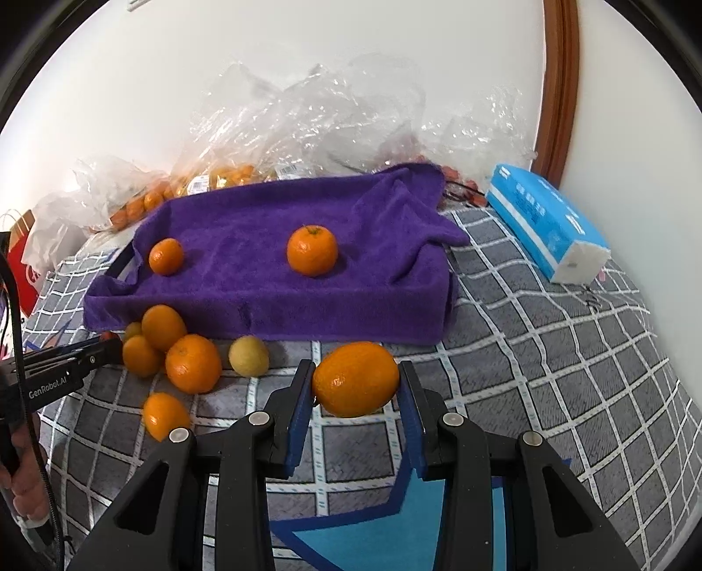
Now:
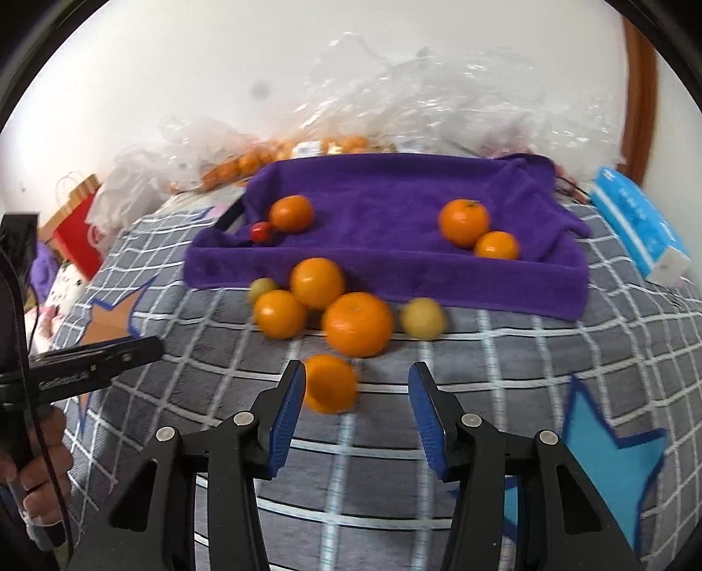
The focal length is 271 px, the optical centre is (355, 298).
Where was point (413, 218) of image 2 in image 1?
[273, 249]
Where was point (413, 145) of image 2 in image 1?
[292, 169]
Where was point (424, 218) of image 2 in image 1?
[284, 248]
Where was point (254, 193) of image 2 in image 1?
[143, 236]
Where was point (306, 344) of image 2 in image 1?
[160, 382]
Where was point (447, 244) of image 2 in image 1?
[295, 275]
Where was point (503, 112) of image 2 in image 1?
[381, 123]
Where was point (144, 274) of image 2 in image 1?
[63, 317]
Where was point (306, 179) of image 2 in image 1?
[191, 217]
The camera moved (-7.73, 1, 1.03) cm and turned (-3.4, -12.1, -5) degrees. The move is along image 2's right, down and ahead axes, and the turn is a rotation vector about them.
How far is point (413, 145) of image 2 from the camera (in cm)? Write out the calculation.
In image 1: (292, 169)
Lens distortion: too large to triangulate
Estimated depth ≈ 31.9 cm
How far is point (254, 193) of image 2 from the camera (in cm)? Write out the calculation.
In image 1: (143, 236)
Lens distortion: too large to triangulate
Estimated depth ≈ 28.2 cm
